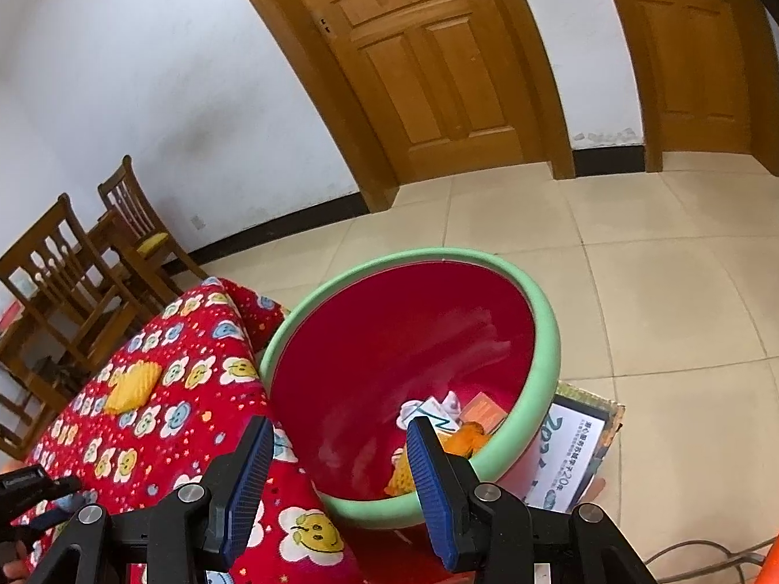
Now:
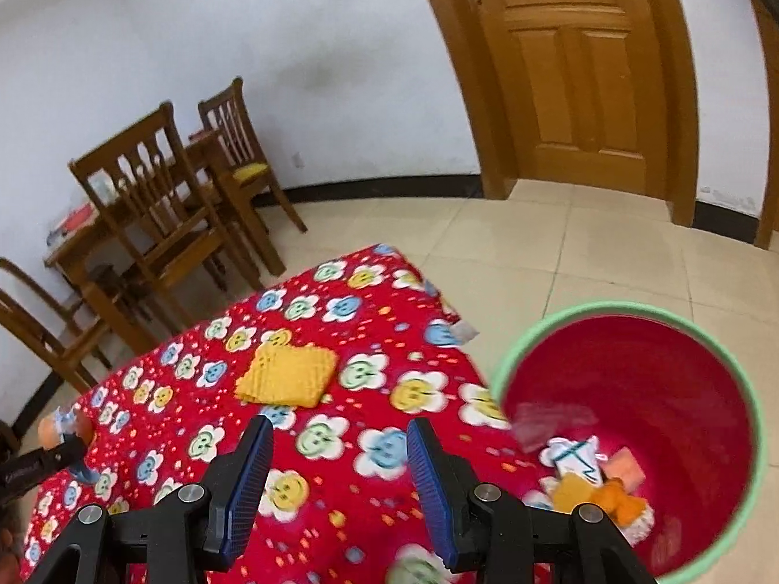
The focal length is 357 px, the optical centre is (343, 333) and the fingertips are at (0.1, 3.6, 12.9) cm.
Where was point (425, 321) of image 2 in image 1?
[215, 324]
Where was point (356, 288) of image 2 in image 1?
[183, 316]
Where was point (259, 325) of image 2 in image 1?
[127, 363]
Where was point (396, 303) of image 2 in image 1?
[203, 318]
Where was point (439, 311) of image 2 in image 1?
[227, 315]
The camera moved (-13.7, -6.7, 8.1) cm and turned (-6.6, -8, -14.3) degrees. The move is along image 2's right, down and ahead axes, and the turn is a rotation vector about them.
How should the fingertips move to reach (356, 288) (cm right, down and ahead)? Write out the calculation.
Same point in image 1: (183, 316)
Lens distortion: too large to triangulate
Depth by eye ≈ 35.0 cm
Right of the camera = (x - centre x) × depth / focal length = (356 - 343) × 35.0 / 357 = 1.3 cm
Down from the camera = (y - centre y) × depth / focal length = (288 - 333) × 35.0 / 357 = -4.4 cm
From the fingertips = (right, down, depth) - fingertips = (1.3, -4.4, 35.0) - (0.1, 3.6, 12.9) = (1.2, -8.0, 22.1) cm
Would the fingertips close on that exact spot? no
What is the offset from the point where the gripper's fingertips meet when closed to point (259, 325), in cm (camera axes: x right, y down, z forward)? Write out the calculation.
Same point in image 1: (127, 363)
Lens distortion: too large to triangulate
Depth by eye ≈ 37.0 cm
Right of the camera ≈ -8.9 cm
Down from the camera ≈ -0.8 cm
From the fingertips = (right, down, depth) - fingertips = (-8.9, -0.8, 37.0) - (0.1, 3.6, 12.9) = (-9.0, -4.4, 24.1) cm
Would the fingertips close on that exact spot? no
